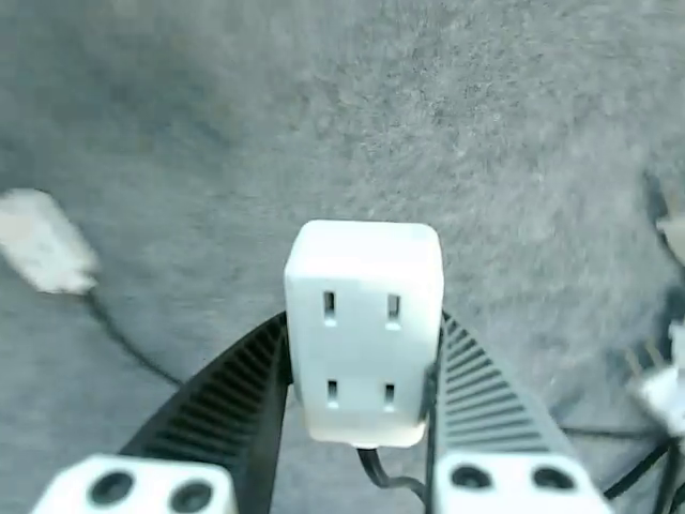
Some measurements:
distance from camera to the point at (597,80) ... 0.213 meters.
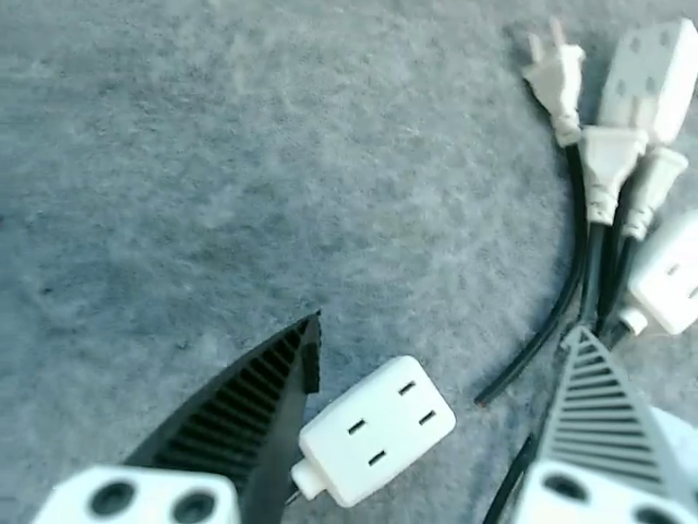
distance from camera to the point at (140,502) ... 0.070 meters.
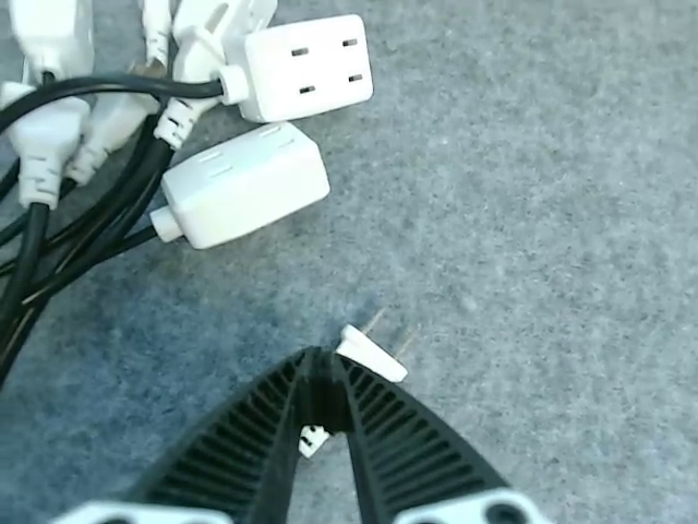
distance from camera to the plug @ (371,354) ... 0.155 meters.
